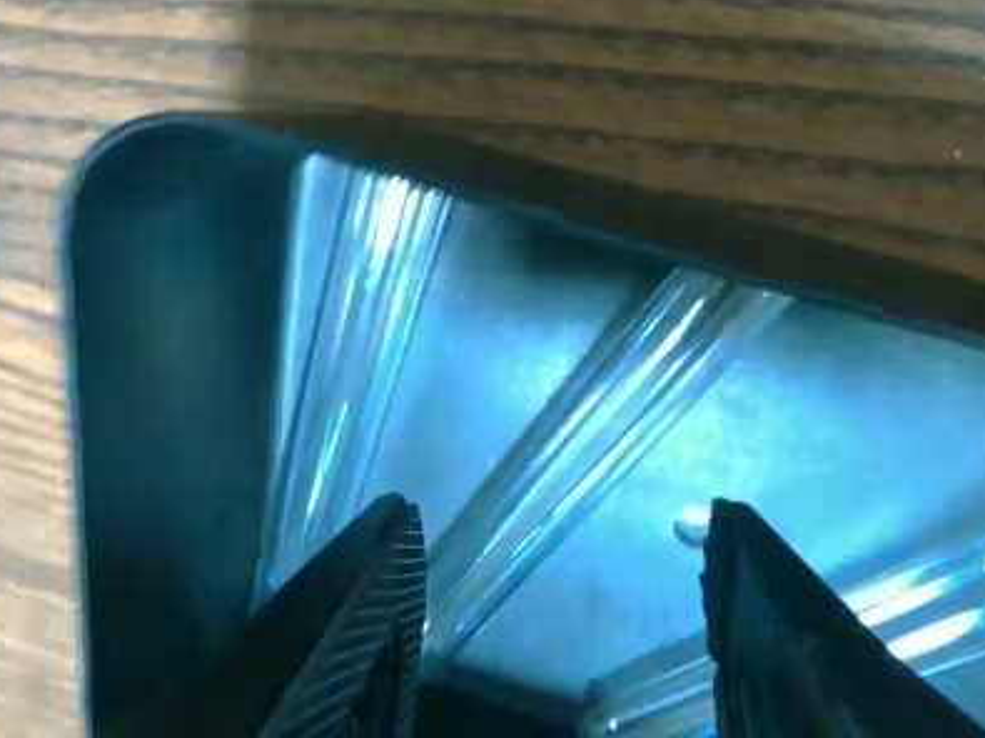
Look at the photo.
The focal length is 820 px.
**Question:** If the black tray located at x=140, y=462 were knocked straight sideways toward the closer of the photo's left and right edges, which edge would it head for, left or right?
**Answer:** left

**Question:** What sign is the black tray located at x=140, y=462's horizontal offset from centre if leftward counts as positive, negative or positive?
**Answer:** positive

